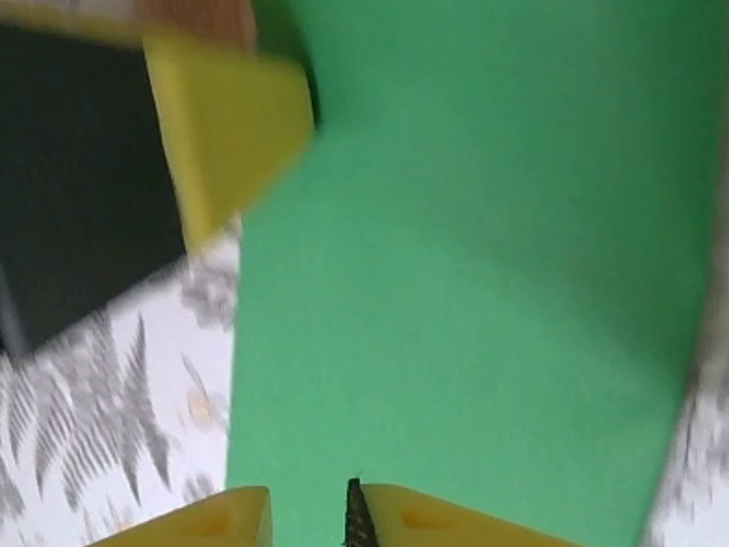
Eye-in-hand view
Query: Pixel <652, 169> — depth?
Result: About 10.7 centimetres from the camera.
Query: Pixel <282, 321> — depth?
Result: About 15.9 centimetres from the camera.
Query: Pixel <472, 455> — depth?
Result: About 13.8 centimetres from the camera.
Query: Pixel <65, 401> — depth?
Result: About 23.3 centimetres from the camera.
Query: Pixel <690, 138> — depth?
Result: About 10.3 centimetres from the camera.
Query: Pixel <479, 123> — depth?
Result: About 12.2 centimetres from the camera.
